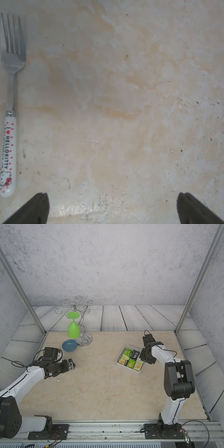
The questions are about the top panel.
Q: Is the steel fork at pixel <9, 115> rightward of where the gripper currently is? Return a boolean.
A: false
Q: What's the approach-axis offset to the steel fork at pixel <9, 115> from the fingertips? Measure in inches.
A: ~3.0 inches
